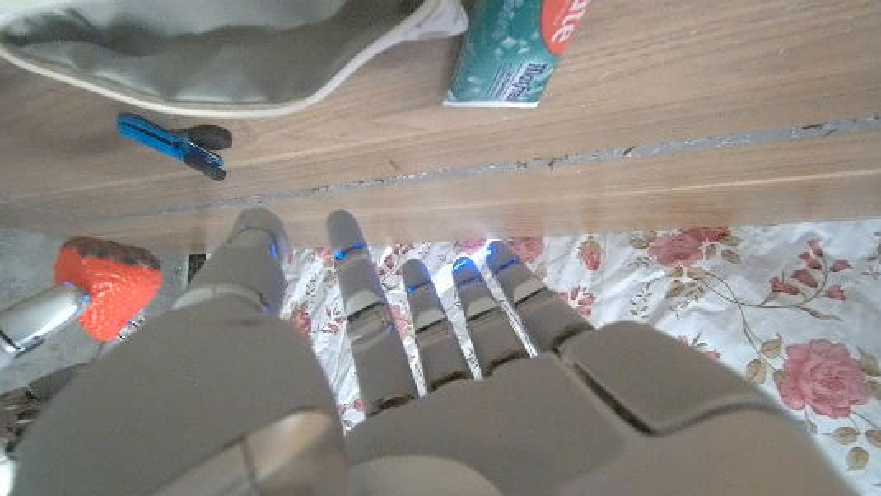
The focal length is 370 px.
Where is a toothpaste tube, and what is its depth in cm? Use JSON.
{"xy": [526, 20], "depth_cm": 13.3}
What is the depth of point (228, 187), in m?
0.40
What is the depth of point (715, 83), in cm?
20.8
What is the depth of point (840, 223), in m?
0.45
